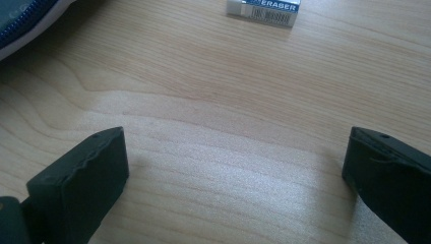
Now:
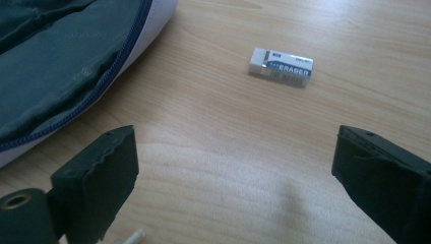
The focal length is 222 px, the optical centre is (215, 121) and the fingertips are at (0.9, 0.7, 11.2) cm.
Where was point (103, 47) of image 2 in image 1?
out of view
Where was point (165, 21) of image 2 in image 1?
out of view
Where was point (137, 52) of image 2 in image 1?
out of view
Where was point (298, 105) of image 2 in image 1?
[284, 45]
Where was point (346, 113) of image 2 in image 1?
[339, 53]
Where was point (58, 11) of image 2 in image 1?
out of view
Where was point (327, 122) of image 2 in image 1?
[318, 63]
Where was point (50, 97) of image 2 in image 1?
out of view
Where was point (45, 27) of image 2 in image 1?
out of view
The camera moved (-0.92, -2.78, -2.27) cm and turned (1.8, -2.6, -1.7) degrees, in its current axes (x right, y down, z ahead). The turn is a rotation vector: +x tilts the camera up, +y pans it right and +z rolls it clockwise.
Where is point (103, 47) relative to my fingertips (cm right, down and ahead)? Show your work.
Match in image 1: out of view, so can't triangulate
Depth ≈ 16.6 cm
Right of the camera = (x − centre x) × depth / focal length = (103 − 215) × 16.6 / 222 = -8.4 cm
Down from the camera = (y − centre y) × depth / focal length = (47 − 121) × 16.6 / 222 = -5.5 cm
Offset = (right, down, depth) − fingertips = (-8.4, -5.5, 16.6) − (0.9, 0.7, 11.2) = (-9.3, -6.2, 5.4) cm
Between the fingers? no
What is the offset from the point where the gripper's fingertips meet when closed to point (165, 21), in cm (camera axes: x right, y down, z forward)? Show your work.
Match in image 1: out of view, so can't triangulate
Depth ≈ 16.8 cm
Right of the camera = (x − centre x) × depth / focal length = (165 − 215) × 16.8 / 222 = -3.8 cm
Down from the camera = (y − centre y) × depth / focal length = (21 − 121) × 16.8 / 222 = -7.6 cm
Offset = (right, down, depth) − fingertips = (-3.8, -7.6, 16.8) − (0.9, 0.7, 11.2) = (-4.7, -8.3, 5.6) cm
Between the fingers? no
